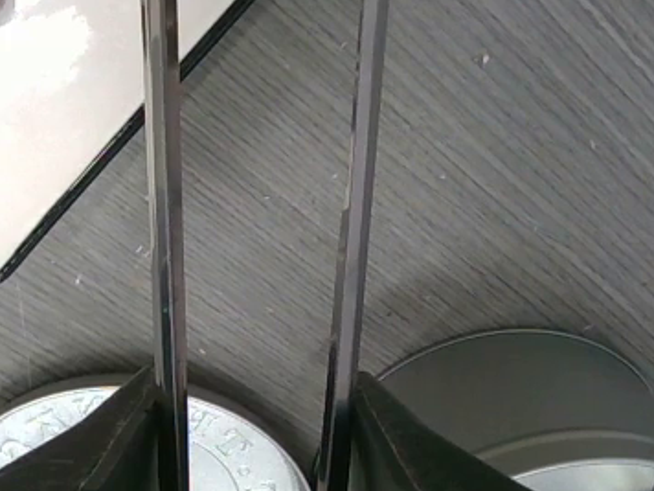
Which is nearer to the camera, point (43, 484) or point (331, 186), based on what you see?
point (43, 484)

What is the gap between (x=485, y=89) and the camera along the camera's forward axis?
0.703ft

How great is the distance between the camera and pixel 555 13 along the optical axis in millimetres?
208

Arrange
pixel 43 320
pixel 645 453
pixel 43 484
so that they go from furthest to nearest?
pixel 43 320
pixel 645 453
pixel 43 484

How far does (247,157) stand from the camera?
0.696 feet

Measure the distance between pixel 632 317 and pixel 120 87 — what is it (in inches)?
7.34

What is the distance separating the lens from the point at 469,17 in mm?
205

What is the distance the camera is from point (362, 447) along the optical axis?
10.7cm

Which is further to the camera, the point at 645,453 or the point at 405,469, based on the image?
the point at 645,453

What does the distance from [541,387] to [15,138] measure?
16.7cm

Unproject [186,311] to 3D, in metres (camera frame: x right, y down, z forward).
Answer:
(-0.046, 0.022, 0.231)

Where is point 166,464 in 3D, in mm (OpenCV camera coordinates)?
(-28, 38, 122)

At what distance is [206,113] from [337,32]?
4.2 cm

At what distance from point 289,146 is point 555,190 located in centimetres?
8.5

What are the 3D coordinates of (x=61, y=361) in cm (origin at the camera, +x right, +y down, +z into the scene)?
(-8.9, 3.9, 23.2)

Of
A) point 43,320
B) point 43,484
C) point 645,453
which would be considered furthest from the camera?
point 43,320

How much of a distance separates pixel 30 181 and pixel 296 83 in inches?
3.04

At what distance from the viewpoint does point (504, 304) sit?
0.247 metres

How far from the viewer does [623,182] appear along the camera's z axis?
9.20 inches

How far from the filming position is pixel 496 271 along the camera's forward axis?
24.1cm

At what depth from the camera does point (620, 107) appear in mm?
223

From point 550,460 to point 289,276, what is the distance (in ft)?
0.307

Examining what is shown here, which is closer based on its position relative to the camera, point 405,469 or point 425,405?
point 405,469
